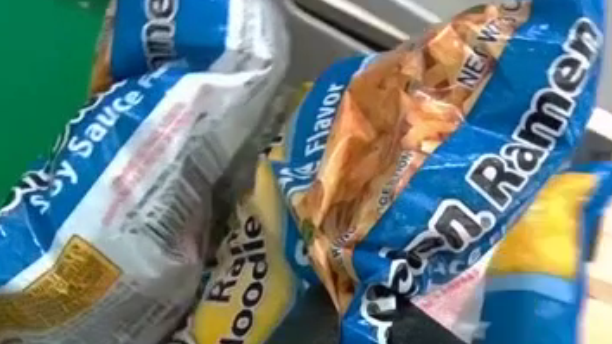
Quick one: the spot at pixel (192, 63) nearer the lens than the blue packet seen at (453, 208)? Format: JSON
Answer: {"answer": false}
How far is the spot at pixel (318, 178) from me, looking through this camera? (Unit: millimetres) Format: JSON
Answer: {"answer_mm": 102}
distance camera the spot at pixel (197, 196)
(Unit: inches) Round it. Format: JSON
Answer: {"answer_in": 5}
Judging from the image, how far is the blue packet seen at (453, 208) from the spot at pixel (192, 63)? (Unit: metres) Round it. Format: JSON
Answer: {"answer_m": 0.07}
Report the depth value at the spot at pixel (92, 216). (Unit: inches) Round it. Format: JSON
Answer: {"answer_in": 5}
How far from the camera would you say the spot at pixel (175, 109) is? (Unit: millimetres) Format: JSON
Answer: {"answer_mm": 130}
